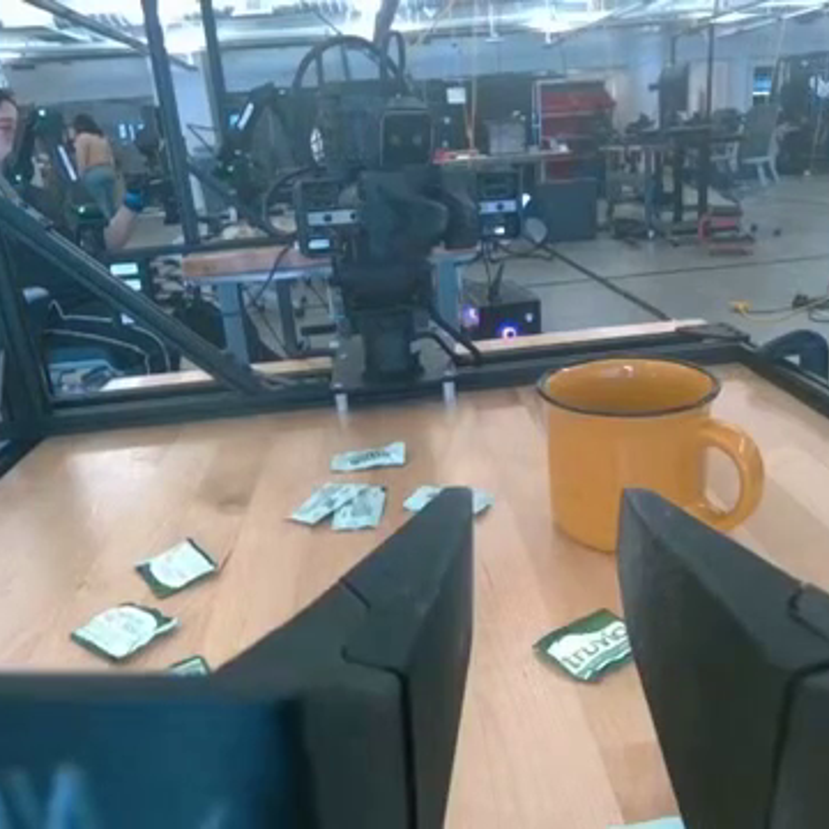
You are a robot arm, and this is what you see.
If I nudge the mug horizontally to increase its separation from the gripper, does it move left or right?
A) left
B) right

B) right

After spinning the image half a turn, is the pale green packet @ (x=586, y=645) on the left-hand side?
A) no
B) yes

B) yes

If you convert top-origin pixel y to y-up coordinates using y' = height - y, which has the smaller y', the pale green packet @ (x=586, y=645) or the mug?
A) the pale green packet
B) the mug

A) the pale green packet

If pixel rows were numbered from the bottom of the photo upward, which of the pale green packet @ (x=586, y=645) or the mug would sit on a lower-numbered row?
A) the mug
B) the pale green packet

B) the pale green packet

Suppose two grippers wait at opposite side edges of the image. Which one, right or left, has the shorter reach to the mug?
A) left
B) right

B) right

